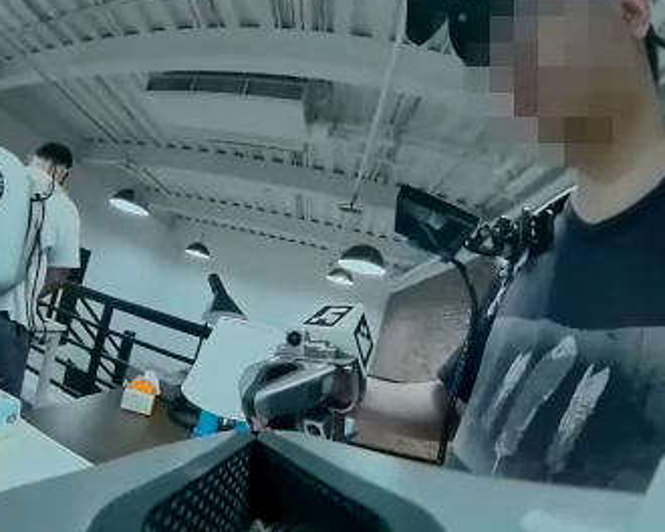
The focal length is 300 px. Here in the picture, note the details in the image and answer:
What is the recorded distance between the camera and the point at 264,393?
0.270m

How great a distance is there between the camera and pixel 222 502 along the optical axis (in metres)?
0.075

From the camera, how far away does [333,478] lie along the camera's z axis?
0.246ft

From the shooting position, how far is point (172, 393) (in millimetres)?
875

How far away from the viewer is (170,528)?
0.169ft

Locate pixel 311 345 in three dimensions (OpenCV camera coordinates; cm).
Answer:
(-2.3, 9.7, 36.6)

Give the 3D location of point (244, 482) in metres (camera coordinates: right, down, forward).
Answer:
(-0.026, 0.075, 0.087)

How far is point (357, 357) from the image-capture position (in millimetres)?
360

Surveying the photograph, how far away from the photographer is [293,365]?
1.112ft

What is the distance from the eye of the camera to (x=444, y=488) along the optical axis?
0.226ft

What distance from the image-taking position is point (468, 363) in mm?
457

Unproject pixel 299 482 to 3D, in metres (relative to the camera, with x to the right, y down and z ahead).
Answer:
(-0.007, 0.066, 0.081)
